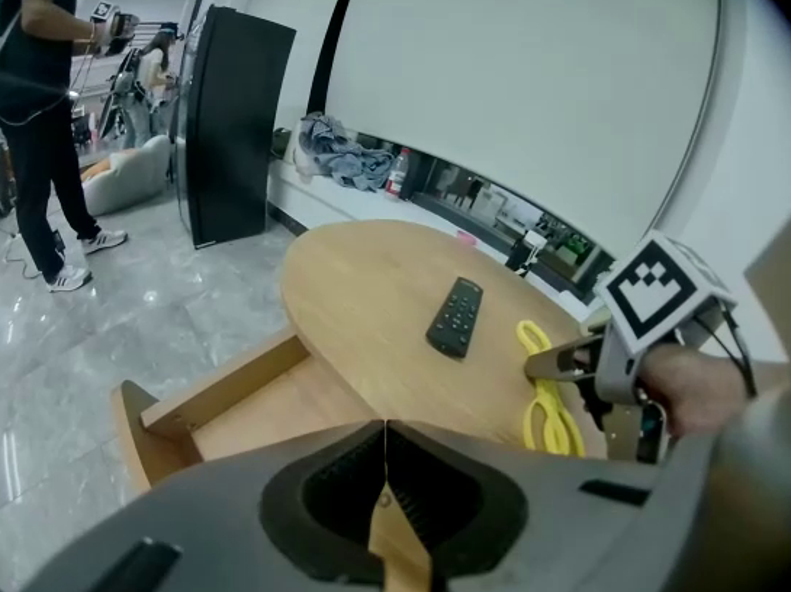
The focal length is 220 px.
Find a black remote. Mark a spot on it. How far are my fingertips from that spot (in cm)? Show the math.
Where the fingertips would meet: pixel (396, 409), depth ~ 11.0 cm
Black remote: pixel (452, 328), depth ~ 21.5 cm
Forward = object depth - fingertip depth = 21.5 - 11.0 = 10.5 cm
Right of the fingertips ~ 6.4 cm
Down from the fingertips ~ -3.4 cm
Straight-line distance = sqrt(forward**2 + right**2 + down**2) = sqrt(10.5**2 + 6.4**2 + (-3.4)**2) = 12.8 cm
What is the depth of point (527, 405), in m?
0.19
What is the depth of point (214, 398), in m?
0.18
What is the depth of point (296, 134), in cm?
82.2
